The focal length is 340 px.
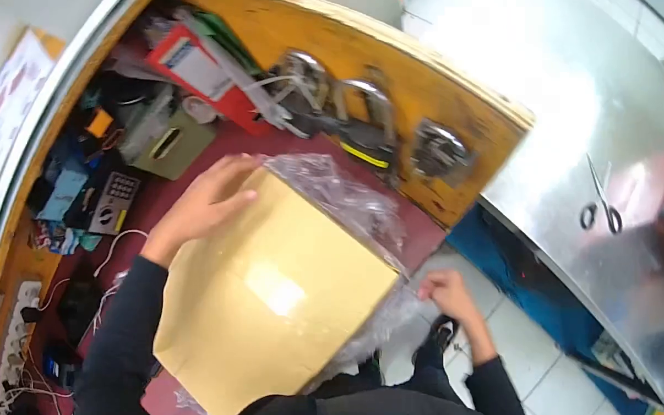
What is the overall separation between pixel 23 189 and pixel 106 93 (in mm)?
361

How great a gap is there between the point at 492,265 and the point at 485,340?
0.770 meters

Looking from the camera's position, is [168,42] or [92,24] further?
[168,42]

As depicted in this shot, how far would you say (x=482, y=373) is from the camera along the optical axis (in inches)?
16.85

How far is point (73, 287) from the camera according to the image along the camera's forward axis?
2.549 feet

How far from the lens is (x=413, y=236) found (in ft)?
1.941

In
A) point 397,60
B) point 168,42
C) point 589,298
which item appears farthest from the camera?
point 589,298

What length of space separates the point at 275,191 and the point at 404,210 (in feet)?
0.835

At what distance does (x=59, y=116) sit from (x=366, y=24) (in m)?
0.340

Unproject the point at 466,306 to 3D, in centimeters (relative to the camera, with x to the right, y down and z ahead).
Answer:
(21.1, 14.8, 48.1)

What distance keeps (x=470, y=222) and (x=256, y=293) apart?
0.945m

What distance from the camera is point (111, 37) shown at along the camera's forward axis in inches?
11.37

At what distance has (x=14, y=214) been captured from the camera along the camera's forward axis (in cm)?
28.8

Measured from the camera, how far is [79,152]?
557 mm

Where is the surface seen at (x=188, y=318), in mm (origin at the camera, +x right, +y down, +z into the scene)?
(-213, 162, 453)

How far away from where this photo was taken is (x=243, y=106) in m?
0.582

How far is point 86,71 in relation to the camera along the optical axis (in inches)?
11.22

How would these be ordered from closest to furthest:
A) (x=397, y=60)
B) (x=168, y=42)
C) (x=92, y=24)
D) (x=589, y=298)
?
1. (x=397, y=60)
2. (x=92, y=24)
3. (x=168, y=42)
4. (x=589, y=298)

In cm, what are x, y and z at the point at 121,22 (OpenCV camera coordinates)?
(-23.0, -21.8, 28.7)

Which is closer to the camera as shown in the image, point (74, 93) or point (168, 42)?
point (74, 93)

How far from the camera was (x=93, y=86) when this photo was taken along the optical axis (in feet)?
1.814

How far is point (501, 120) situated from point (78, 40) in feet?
1.399
